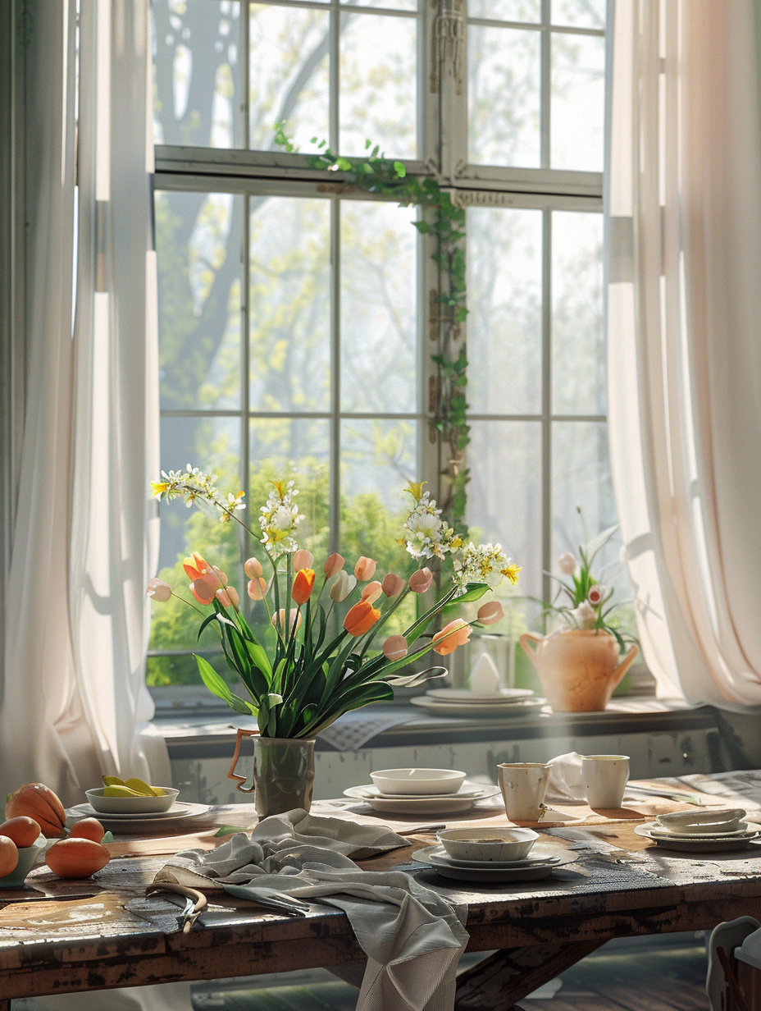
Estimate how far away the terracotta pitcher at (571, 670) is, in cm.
323.2
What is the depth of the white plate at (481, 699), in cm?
320.7
